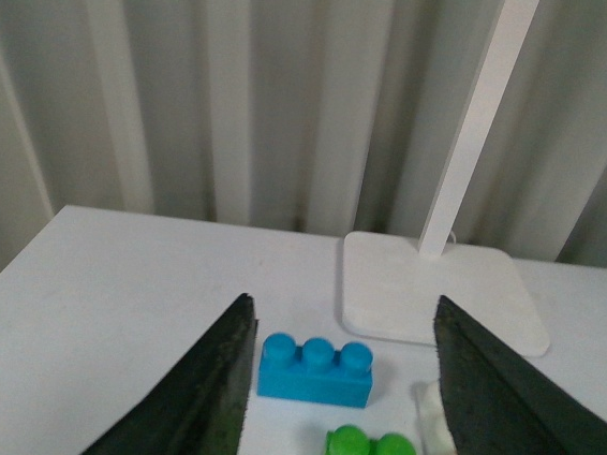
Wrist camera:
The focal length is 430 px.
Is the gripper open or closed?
Open

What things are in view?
Toy bricks, a white board, a white post, a table, curtains and gripper fingers

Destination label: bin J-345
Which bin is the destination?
J-345

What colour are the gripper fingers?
The gripper fingers are black.

How far back from the lens is the point at (242, 189) (cm)? Format: JSON
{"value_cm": 61.1}

Distance, the point at (118, 61) to the longer blue three-stud plastic brick @ (314, 369) (cm)? Format: JSON
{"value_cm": 43.7}

